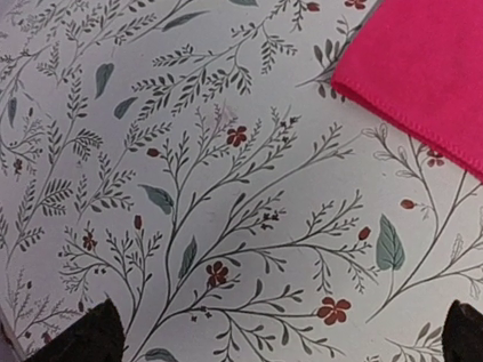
How far do I shift left or right to line up with the pink towel at (472, 58)? In millimetres, please. Roughly is fine.

right by 122 mm

After going 90 mm forward, am I still short of the pink towel at (472, 58)? Return a boolean.

true

